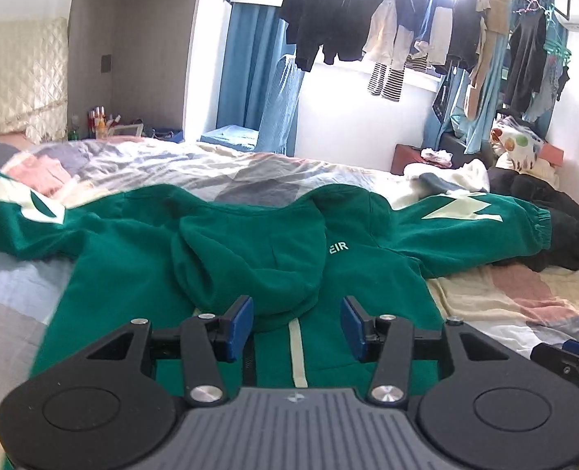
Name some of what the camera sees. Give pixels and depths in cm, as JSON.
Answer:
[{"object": "bed", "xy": [544, 298], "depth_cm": 48.8}, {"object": "green hoodie", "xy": [134, 278], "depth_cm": 38.3}]

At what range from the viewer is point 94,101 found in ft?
3.835

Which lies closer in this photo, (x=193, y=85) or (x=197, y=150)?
(x=197, y=150)

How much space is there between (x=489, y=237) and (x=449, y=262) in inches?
5.14

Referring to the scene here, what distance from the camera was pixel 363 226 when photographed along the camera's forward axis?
596 mm

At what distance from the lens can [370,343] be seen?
3.96 inches

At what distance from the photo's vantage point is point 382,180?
887mm

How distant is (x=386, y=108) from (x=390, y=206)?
183.4cm

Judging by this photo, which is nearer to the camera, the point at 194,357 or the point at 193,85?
the point at 194,357

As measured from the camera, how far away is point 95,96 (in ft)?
3.820

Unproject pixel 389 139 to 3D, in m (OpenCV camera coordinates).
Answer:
(0.797, -0.769, 2.295)

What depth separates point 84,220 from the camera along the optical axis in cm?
46.8

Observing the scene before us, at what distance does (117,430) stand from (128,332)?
0.045 metres

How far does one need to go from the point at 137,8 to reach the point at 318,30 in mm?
909

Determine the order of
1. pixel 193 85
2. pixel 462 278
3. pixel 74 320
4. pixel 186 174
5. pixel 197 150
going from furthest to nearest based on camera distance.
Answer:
pixel 193 85 > pixel 197 150 > pixel 186 174 > pixel 462 278 > pixel 74 320

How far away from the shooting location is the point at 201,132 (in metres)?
1.737

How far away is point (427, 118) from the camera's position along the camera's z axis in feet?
7.221

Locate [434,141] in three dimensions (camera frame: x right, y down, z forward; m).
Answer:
(1.146, -0.742, 2.165)
